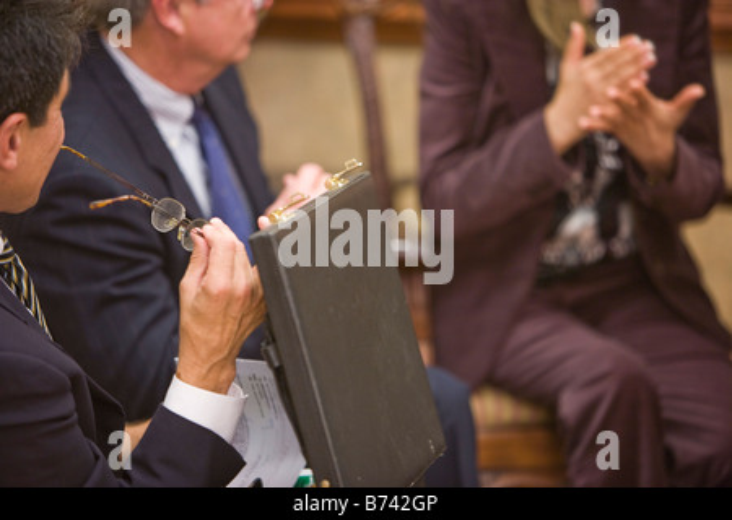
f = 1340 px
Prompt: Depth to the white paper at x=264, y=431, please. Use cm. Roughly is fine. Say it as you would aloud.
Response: one hundred forty-seven centimetres

